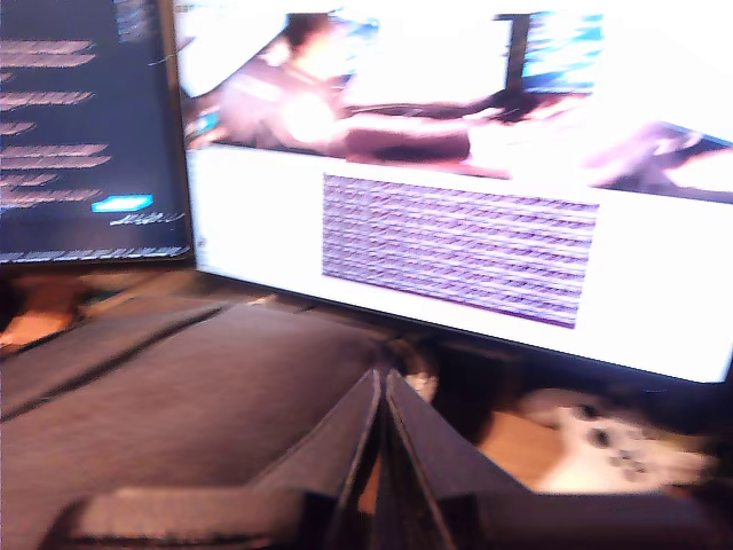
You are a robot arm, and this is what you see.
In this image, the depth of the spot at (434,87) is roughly 44.1 centimetres.
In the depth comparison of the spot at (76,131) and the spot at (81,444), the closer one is the spot at (81,444).
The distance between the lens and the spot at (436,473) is 8.3 centimetres.
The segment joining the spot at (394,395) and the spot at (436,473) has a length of 3.1 centimetres.
